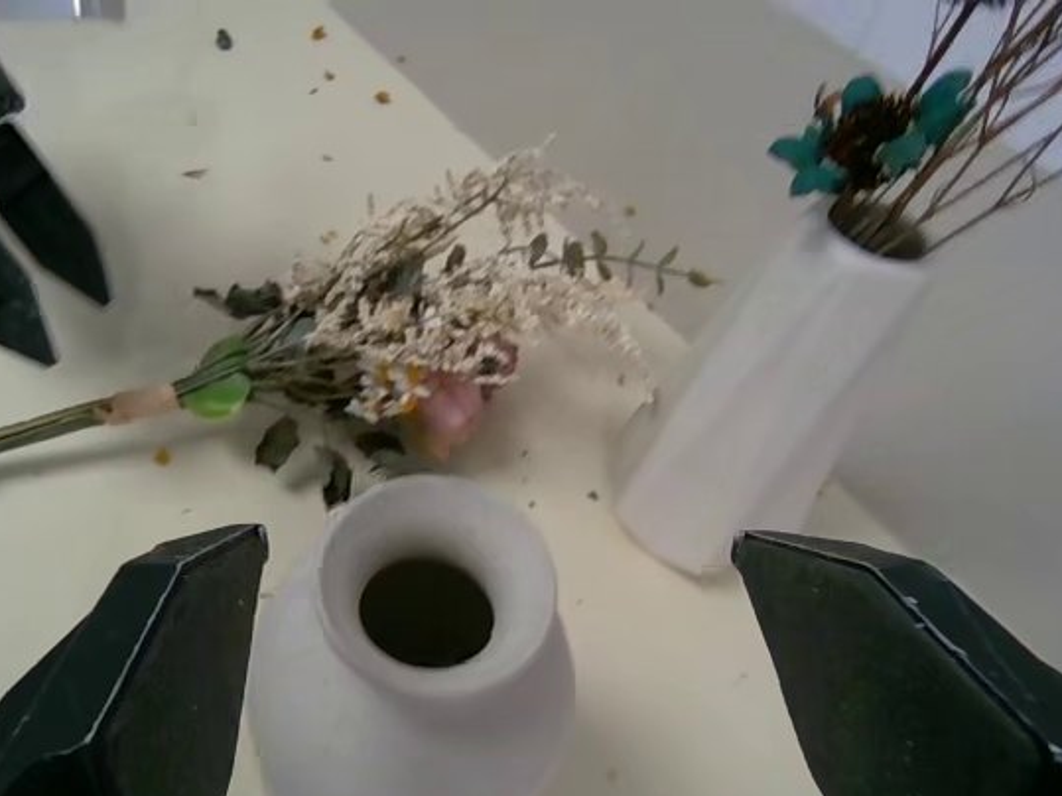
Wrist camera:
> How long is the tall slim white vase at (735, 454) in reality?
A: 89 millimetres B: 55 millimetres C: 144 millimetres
C: 144 millimetres
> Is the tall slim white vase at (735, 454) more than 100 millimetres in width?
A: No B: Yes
A: No
